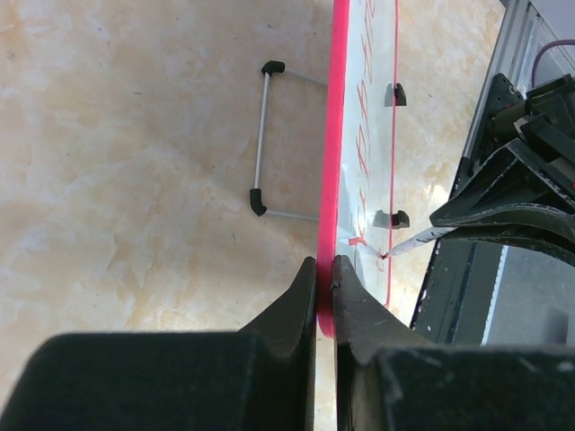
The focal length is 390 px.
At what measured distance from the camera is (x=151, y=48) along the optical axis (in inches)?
13.57

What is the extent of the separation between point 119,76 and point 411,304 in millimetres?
372

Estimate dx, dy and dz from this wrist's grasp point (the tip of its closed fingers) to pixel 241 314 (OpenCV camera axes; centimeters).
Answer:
(-5.5, 6.8, 19.9)

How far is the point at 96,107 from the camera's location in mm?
319

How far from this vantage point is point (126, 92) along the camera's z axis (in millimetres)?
330

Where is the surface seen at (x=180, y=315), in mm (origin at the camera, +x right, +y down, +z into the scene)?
(-86, 81, 325)

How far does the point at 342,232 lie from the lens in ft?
0.507

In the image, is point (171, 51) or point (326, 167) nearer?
point (326, 167)

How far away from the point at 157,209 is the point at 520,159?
0.907ft

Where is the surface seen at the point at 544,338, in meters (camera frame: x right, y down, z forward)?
(0.391, 0.189, 0.549)

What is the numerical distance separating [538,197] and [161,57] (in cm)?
31.8

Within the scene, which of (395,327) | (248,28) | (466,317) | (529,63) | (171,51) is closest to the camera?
(395,327)

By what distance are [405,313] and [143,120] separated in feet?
1.096

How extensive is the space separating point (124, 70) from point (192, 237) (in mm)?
148

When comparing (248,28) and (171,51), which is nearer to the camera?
(171,51)

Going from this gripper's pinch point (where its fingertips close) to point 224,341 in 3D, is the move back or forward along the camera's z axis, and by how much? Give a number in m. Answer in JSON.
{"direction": "back", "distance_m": 0.111}

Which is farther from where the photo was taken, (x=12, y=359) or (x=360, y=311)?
(x=12, y=359)

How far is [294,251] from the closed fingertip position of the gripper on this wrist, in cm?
23.2

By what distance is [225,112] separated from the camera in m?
0.367

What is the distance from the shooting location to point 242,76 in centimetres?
37.9

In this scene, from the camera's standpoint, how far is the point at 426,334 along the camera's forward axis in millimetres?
442

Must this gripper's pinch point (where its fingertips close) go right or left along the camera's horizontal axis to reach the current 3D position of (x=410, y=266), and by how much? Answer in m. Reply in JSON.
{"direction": "right", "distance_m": 0.130}

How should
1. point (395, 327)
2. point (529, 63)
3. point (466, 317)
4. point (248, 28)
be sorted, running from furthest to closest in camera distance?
point (529, 63), point (466, 317), point (248, 28), point (395, 327)

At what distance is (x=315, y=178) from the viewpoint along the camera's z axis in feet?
1.321

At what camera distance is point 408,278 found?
0.444m

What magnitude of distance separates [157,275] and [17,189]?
0.112 m

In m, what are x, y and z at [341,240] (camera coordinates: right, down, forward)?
(0.022, 0.010, 0.152)
